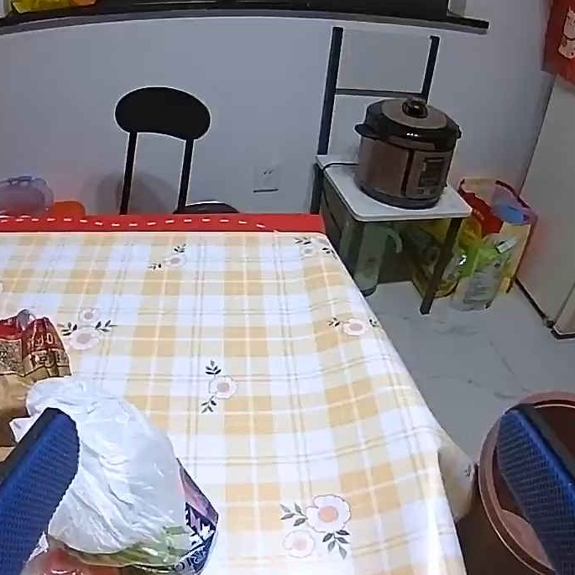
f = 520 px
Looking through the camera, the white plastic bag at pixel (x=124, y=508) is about 11.4 inches away.
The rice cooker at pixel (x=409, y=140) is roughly 10.0 inches across.
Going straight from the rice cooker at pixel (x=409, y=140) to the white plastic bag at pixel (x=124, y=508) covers 46.9 inches.
